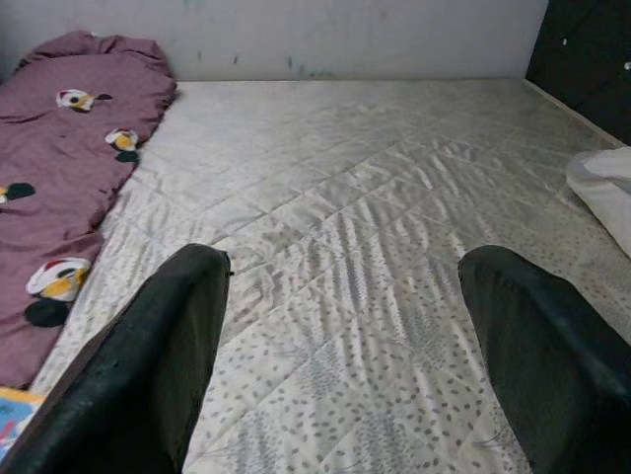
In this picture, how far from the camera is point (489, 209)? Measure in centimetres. ~77.7 centimetres
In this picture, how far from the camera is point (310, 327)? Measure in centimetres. ~55.3 centimetres
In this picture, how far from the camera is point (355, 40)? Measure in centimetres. ~129.1 centimetres
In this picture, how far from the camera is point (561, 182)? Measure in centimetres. ~86.2 centimetres
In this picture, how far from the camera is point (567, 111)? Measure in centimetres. ~115.0 centimetres
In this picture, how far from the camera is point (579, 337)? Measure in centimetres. ~6.4 centimetres
